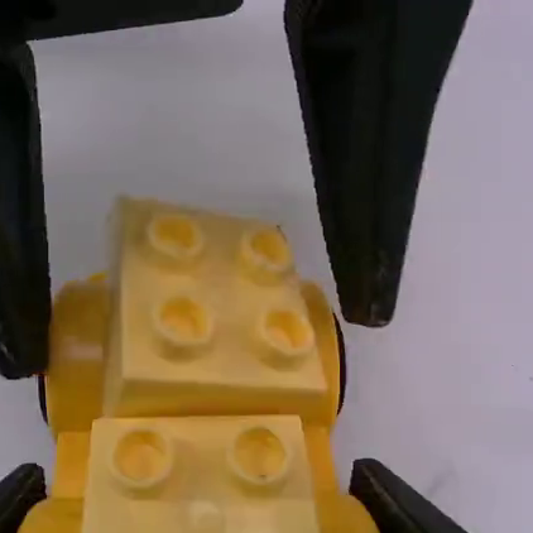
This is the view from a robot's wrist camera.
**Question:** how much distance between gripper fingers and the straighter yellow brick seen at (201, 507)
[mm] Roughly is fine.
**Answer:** Distance from the fingertips to the straighter yellow brick seen at (201, 507): 30 millimetres.

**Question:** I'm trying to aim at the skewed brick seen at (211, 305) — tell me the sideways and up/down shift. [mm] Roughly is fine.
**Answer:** The in-plane displacement between the gripper axis and the skewed brick seen at (211, 305) amounts to 1 millimetre right and 39 millimetres up.

